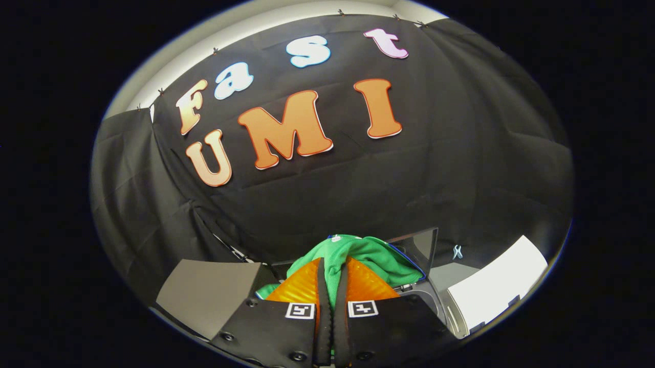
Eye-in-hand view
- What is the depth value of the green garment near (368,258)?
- ~0.139 meters
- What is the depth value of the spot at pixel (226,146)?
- ~0.662 meters
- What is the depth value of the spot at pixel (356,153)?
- ~0.706 meters
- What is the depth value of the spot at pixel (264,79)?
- ~0.548 meters
